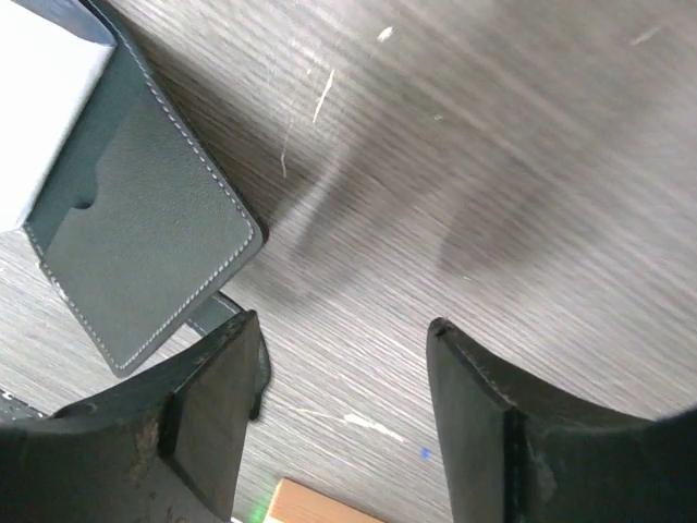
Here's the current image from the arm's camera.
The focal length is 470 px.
[INFO] fingertips to the wallet located at (143,228): 0.07 m
